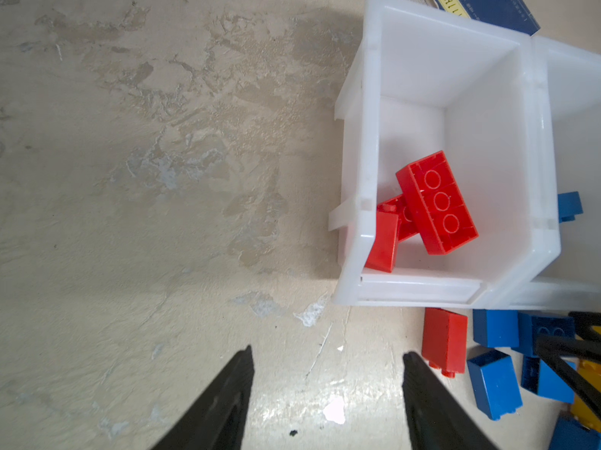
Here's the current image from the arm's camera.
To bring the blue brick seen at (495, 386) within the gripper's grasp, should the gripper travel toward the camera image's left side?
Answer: no
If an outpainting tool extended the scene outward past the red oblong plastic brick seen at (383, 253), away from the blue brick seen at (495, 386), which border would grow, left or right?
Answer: left
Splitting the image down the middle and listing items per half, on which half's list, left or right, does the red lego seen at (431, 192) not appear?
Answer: left
